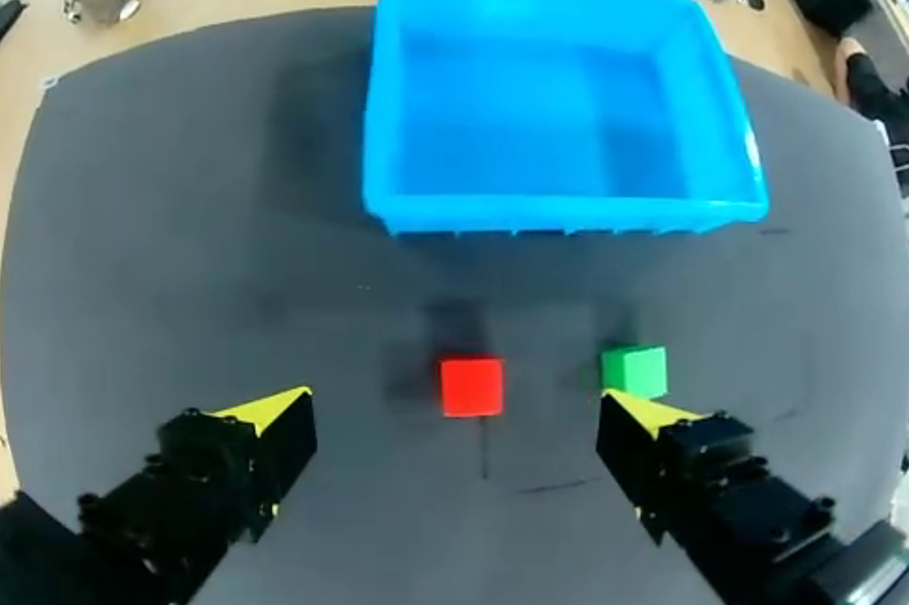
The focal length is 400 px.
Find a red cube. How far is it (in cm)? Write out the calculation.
Position in the image: (474, 386)
Opposite edges: (440, 387), (504, 387)
Apparent span = 504 - 440 = 64 px
True span ≈ 3.3 cm
Depth = focal length * true span / apparent span = 400 * 3.3 / 64 = 20.6 cm
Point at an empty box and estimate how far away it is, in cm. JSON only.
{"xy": [560, 102], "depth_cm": 25.5}
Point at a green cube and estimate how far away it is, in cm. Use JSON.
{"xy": [635, 369], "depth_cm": 19.9}
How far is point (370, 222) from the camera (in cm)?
23.4
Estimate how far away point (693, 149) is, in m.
0.24
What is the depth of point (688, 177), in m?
0.25
